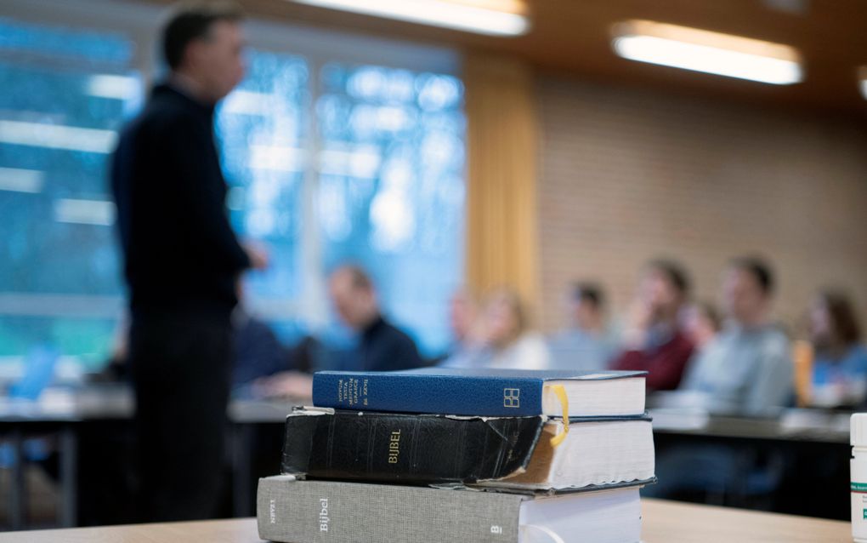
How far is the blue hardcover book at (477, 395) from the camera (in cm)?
91.7
